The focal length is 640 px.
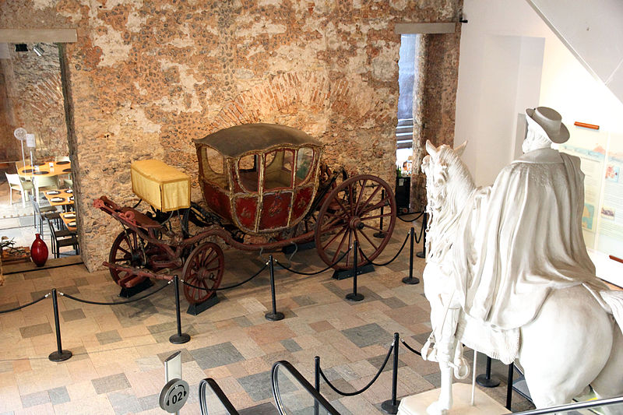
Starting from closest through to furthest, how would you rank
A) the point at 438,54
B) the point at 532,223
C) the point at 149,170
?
the point at 532,223 < the point at 149,170 < the point at 438,54

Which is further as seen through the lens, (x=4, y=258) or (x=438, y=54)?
(x=438, y=54)

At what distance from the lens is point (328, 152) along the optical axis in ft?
30.9

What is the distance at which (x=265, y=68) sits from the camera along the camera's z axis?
8.65 metres

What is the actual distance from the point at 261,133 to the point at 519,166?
3.87 m

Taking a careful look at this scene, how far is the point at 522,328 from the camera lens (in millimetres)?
4219

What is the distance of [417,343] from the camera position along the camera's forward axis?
648 cm

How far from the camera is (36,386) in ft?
18.8

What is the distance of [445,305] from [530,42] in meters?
6.40

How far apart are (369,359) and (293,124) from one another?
3984 millimetres

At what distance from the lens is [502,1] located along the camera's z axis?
8977 millimetres

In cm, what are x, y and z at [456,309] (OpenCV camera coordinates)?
(103, 72, 453)

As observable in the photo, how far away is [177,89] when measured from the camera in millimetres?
8148

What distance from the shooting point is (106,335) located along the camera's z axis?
6.65 metres

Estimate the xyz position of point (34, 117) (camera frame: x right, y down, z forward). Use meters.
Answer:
(-4.15, -1.34, 9.60)

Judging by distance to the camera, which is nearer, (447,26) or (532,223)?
(532,223)

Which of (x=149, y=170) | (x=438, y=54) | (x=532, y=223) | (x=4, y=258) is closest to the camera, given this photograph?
(x=532, y=223)

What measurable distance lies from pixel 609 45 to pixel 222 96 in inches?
201

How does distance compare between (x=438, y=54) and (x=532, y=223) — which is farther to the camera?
(x=438, y=54)

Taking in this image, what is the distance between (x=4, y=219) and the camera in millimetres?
9758

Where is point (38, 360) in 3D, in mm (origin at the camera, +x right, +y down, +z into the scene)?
(-2631, 1471, 6180)

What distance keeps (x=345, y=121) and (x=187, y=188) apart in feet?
10.6

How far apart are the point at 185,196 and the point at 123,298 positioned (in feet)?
5.05
